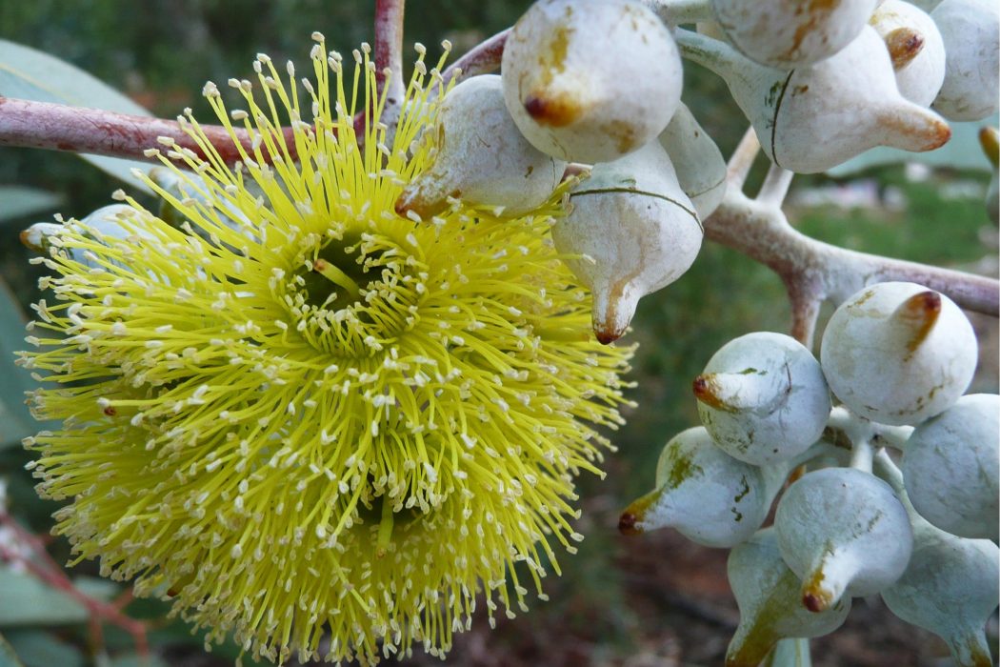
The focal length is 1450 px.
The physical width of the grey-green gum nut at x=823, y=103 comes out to 0.012 m.
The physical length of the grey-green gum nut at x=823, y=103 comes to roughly 0.021 m.
